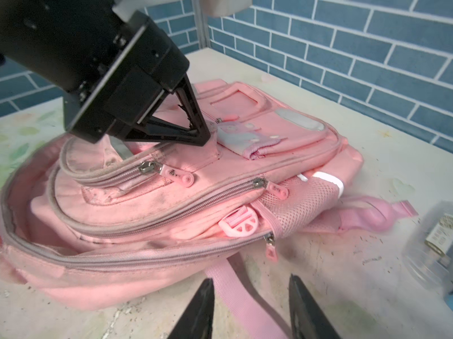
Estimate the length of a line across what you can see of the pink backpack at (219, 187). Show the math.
Real span: about 32.6 cm
Edge pixels: (90, 309), (300, 112)
Span in the image = sqrt((300 - 90)^2 + (309 - 112)^2) = 288 px
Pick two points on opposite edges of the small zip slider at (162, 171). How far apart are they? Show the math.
Real span: about 4.6 cm
Edge pixels: (139, 165), (193, 181)
Span in the image = sqrt((193 - 139)^2 + (181 - 165)^2) = 56 px
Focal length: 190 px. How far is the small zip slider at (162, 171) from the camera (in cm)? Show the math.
Distance = focal length * real span / span in the image = 190 * 4.6 / 56 = 15.6 cm
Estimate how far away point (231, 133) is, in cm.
23.4
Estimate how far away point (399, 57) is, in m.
0.380
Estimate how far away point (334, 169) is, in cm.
22.4
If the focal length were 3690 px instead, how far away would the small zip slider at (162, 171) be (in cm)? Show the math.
Distance = focal length * real span / span in the image = 3690 * 4.6 / 56 = 303.1 cm
